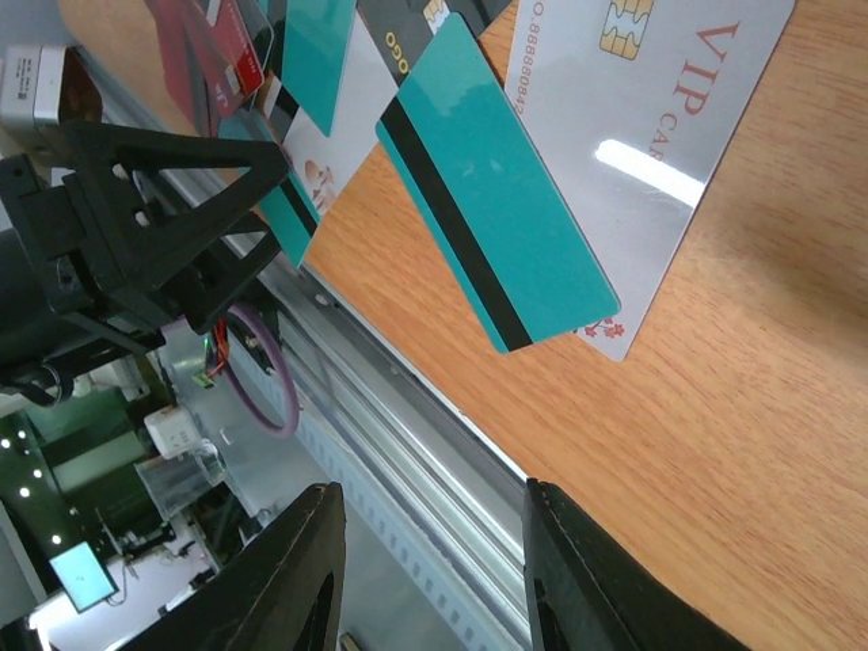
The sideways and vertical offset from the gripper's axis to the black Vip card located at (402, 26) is 0.9cm left and 8.2cm up.
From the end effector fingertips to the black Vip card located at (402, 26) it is 12.7cm.
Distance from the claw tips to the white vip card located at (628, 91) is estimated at 9.0cm.
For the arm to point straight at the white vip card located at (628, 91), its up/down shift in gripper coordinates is 6.7cm up.
